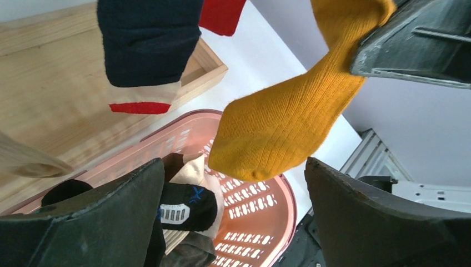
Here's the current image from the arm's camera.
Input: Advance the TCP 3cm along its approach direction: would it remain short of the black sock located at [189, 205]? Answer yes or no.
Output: Yes
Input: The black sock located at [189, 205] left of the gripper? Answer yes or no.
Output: Yes
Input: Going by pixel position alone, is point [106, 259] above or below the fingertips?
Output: Below
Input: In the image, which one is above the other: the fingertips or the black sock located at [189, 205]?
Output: The fingertips
